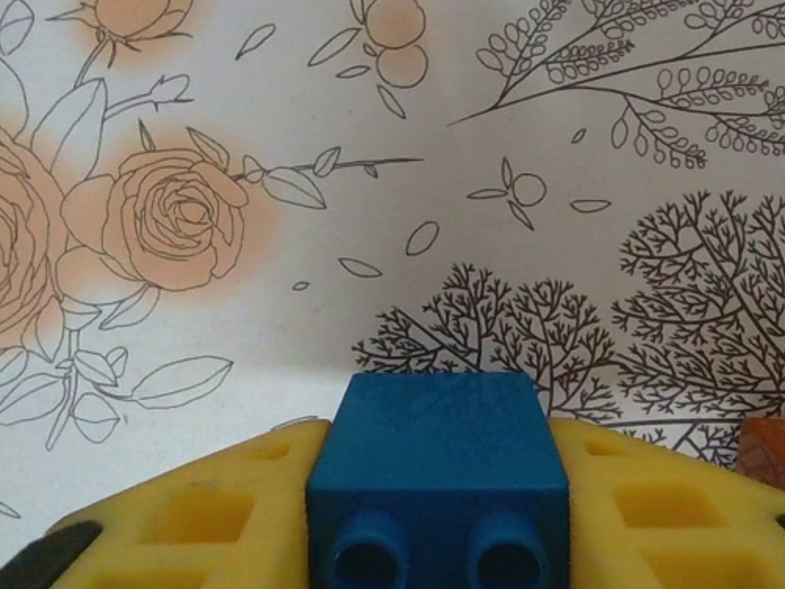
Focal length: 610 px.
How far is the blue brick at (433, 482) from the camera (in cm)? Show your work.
Real size: about 3.0 cm
Edge pixels: (308, 482), (568, 482)
Size in the image = 568 - 308 = 260 px
Distance from the camera = focal length * real size / size in the image = 610 * 3.0 / 260 = 7.0 cm
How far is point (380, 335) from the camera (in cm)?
11.0
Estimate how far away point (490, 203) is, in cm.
10.6
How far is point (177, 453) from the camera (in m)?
0.12
